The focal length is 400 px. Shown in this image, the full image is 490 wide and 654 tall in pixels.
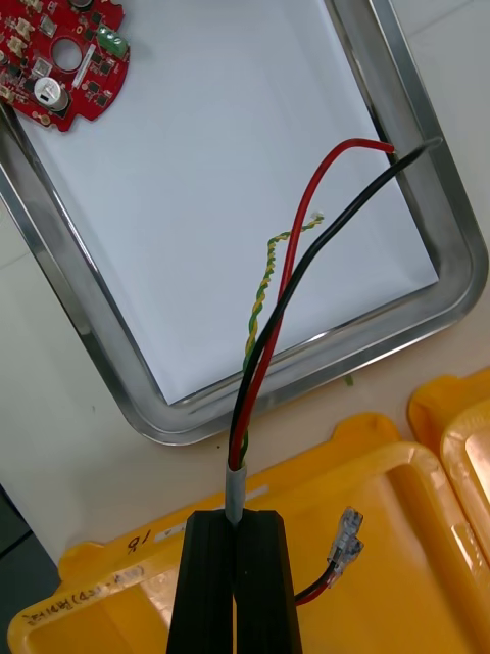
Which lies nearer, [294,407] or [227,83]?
[227,83]

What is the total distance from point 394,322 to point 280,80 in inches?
6.90

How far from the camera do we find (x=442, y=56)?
0.258 m

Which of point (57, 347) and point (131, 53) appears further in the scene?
point (57, 347)

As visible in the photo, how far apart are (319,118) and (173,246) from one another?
5.07 inches

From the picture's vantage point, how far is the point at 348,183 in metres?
0.270

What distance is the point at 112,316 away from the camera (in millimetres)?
284

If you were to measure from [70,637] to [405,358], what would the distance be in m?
0.324

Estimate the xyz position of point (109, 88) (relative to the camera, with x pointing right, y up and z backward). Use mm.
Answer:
(-83, 156, -261)

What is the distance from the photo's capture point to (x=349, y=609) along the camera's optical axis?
32.9cm

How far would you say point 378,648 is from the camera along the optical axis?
33.6 cm

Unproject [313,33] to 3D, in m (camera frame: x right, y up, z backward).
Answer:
(0.049, 0.187, -0.254)

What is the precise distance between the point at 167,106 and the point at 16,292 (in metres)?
0.168

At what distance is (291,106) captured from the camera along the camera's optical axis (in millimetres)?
262

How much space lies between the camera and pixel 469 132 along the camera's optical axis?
266 millimetres

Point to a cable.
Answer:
[288, 261]

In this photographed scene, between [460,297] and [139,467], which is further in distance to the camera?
[139,467]

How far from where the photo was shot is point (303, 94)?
0.261m
